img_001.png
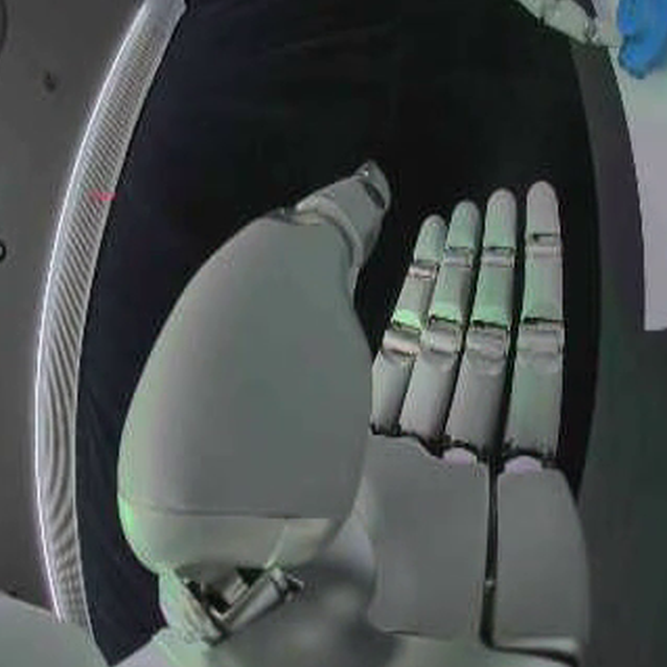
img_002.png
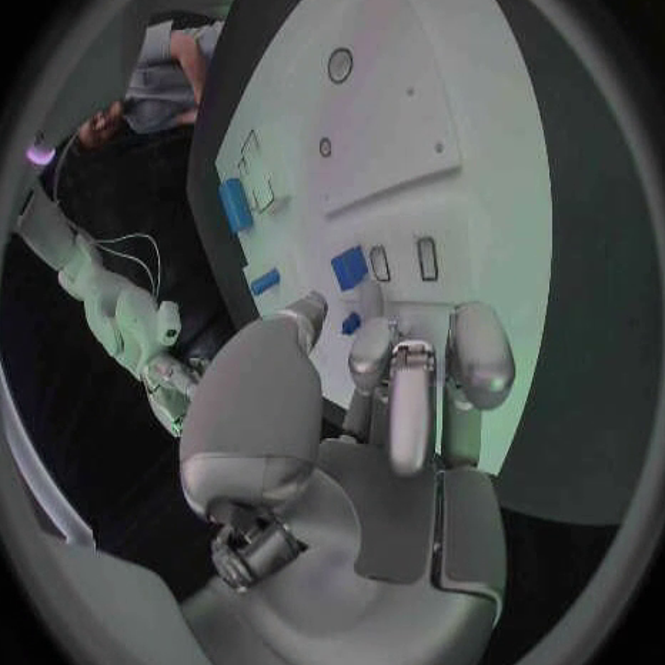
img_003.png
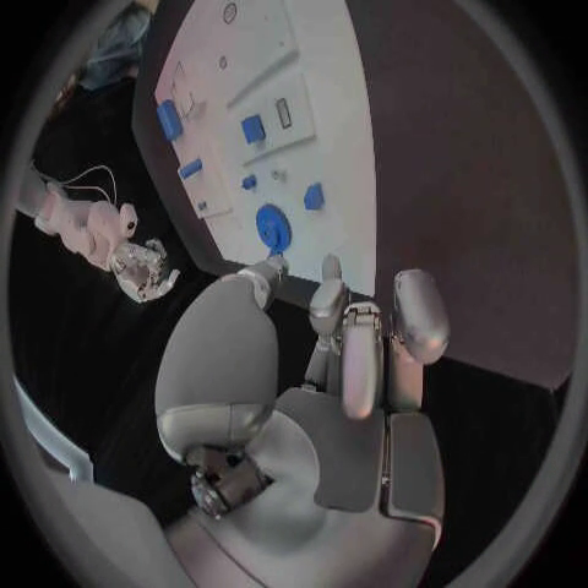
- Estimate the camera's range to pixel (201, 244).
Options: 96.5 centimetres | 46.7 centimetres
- 46.7 centimetres
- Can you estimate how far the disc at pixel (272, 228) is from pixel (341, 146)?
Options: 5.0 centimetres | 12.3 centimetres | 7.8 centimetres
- 12.3 centimetres
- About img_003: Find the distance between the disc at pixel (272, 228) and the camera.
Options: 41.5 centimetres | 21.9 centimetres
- 21.9 centimetres
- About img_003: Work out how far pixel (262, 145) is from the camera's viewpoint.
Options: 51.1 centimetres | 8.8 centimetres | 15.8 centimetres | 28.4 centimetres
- 15.8 centimetres
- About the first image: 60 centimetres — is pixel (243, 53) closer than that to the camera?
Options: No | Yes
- No
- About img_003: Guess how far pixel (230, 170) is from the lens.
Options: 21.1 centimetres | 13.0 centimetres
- 21.1 centimetres
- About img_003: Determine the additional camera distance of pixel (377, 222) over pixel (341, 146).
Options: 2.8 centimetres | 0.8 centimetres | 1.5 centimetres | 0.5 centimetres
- 2.8 centimetres
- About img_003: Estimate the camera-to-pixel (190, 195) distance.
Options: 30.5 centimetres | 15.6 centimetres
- 30.5 centimetres
